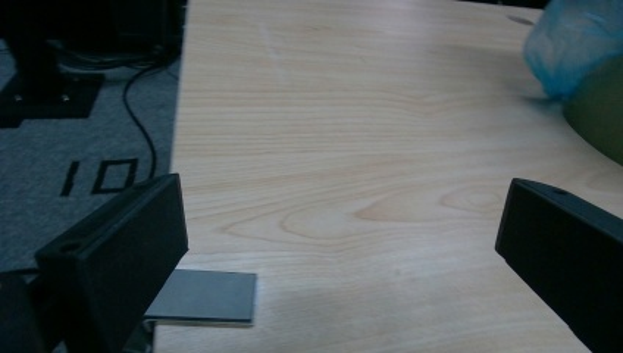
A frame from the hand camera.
* **farther target (the spot at pixel (x=504, y=312), the spot at pixel (x=529, y=186)):** spot at pixel (x=504, y=312)
* **farther target (the spot at pixel (x=469, y=122), the spot at pixel (x=331, y=233)):** spot at pixel (x=469, y=122)
* **farther target (the spot at pixel (x=537, y=13), the spot at pixel (x=344, y=34)):** spot at pixel (x=537, y=13)
* **the spot at pixel (x=598, y=186) range from camera (m):** 0.231
* **the spot at pixel (x=537, y=13) / the spot at pixel (x=469, y=122) distance (m):** 0.525
